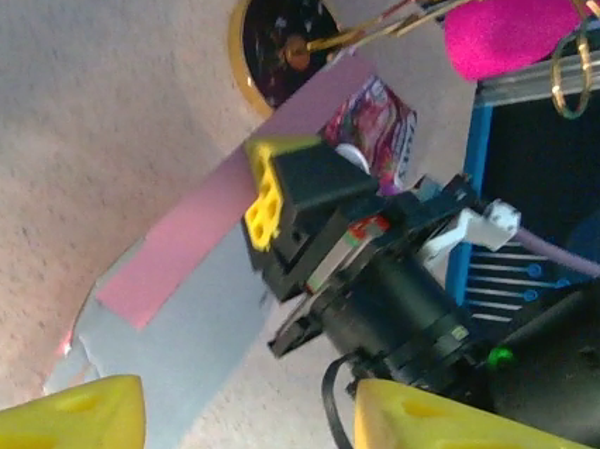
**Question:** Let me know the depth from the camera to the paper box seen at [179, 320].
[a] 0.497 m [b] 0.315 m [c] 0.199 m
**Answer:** a

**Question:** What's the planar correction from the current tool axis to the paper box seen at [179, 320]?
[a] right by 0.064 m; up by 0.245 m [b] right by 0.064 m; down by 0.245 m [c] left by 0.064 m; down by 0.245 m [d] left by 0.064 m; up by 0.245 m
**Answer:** c

